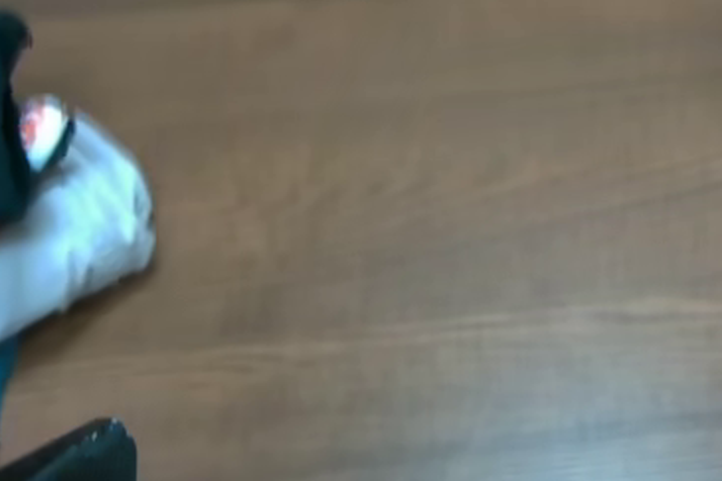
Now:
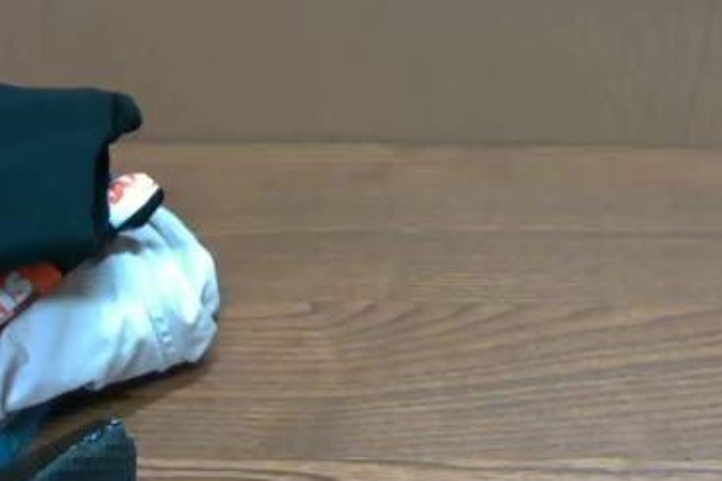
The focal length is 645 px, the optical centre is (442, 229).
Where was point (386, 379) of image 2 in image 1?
[314, 262]
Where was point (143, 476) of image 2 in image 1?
[120, 373]
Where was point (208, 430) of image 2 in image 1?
[167, 327]
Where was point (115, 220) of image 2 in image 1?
[35, 165]
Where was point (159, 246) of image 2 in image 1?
[83, 169]
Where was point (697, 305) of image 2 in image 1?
[583, 161]
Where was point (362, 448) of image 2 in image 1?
[300, 327]
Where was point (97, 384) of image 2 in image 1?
[62, 310]
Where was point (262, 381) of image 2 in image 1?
[205, 276]
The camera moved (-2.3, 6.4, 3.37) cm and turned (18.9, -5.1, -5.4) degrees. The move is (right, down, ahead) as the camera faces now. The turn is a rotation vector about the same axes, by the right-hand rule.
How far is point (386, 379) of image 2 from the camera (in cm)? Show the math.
Same point in image 1: (314, 262)
Lens distortion: small
Corrected for the turn = (314, 262) rotated by (-18.9, 5.1, 5.4) degrees = (353, 474)
Parallax in y = 474 - 379 = 95 px
Pixels from centre = 474 - 229 = 245 px
Depth = (focal length × move down - pixels from centre × move ahead) / parallax = (645 × 6.4 - 245 × 3.37) / 95 = (4128 - 825.65) / 95 = 3302.35 / 95 = 34.8 cm
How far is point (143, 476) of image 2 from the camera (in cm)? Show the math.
Same point in image 1: (120, 373)
Lens distortion: small
Corrected for the turn = (120, 373) rotated by (-18.9, 5.1, 5.4) degrees = (129, 578)
Parallax in y = 578 - 476 = 102 px
Pixels from centre = 578 - 229 = 349 px
Depth = (focal length × move down - pixels from centre × move ahead) / parallax = (645 × 6.4 - 349 × 3.37) / 102 = (4128 - 1176.13) / 102 = 2951.87 / 102 = 28.9 cm
